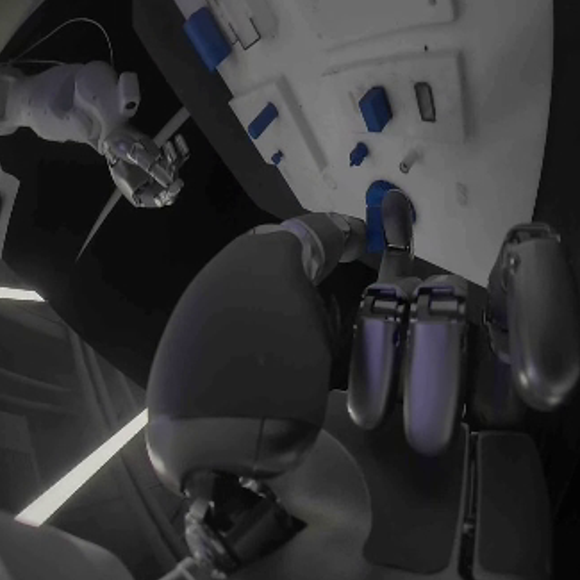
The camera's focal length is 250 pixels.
Q1. closer one? the spot at pixel (430, 157) / the spot at pixel (509, 188)
A1. The spot at pixel (509, 188)

Q2. how far away is the spot at pixel (459, 84) from the camera in this shot
A rough figure will do. Write numbers in words.
A2. Four inches

Q3. Let me know the depth of the spot at pixel (498, 113). A rough figure will do. Write numbers in words.
A3. Three inches

Q4. how much behind the spot at pixel (502, 118) is the spot at pixel (124, 300)
A rough figure will do. Write numbers in words.
A4. Forty inches

Q5. How far into the scene is the spot at pixel (364, 156), counting from the camera? A rough figure will do. Write numbers in words.
A5. Eight inches

Q6. The spot at pixel (498, 113) and the spot at pixel (430, 157): distance? A rough figure will do. Write numbers in words.
A6. Three inches

Q7. what is distance between the spot at pixel (502, 118) and the spot at pixel (124, 300)
A rough figure will do. Write numbers in words.
A7. Fifty-six inches

